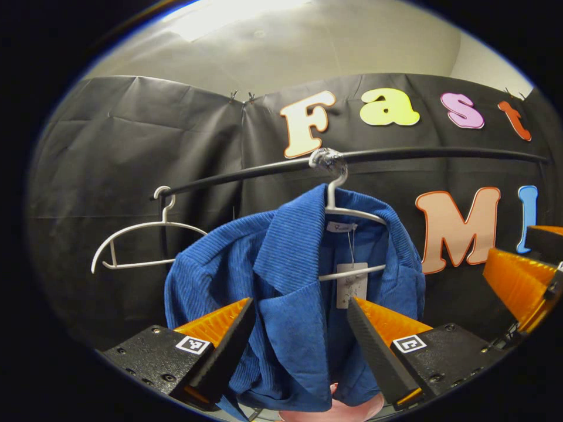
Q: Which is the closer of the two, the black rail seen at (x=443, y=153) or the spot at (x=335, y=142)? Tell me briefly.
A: I'd say the black rail seen at (x=443, y=153).
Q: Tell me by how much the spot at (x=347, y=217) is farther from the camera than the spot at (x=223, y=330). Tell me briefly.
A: Roughly 0.160m.
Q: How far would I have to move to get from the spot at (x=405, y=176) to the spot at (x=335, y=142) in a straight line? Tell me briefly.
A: The distance is about 0.287m.
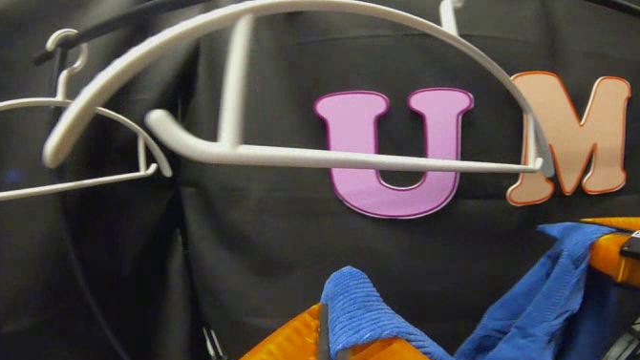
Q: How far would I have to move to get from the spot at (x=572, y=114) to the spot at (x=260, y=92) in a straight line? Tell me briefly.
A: The distance is about 0.676m.
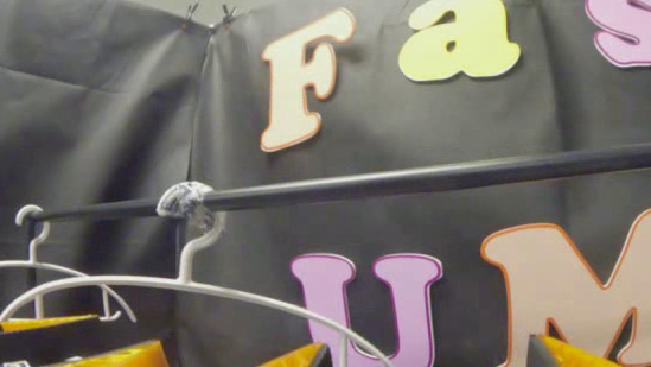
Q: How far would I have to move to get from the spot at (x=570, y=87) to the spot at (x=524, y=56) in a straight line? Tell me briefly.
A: The distance is about 0.116m.
